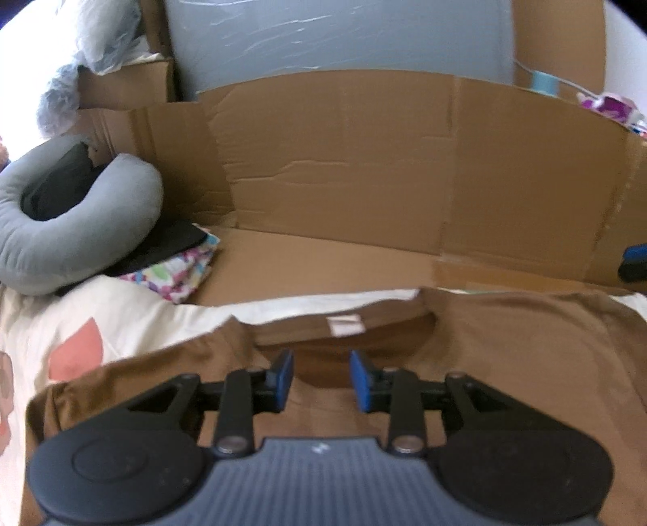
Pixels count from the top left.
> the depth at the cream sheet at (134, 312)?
9.9 inches, roughly.
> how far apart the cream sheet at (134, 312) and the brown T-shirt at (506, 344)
They're about 13.9 inches apart.
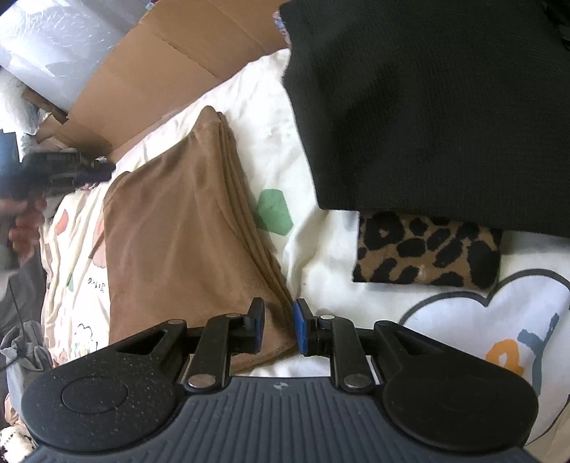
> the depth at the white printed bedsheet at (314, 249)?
7.6 inches, roughly.
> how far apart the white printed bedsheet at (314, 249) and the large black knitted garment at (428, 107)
They're about 4.8 inches apart.
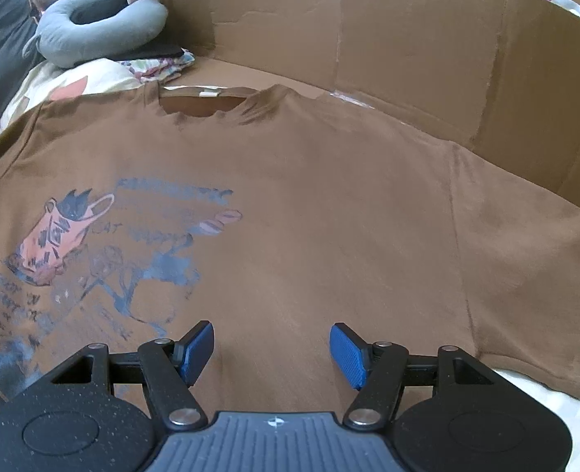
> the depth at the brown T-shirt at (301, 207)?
8.8 inches, roughly.
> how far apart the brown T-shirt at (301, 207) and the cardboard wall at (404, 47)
They're about 9.5 inches apart.
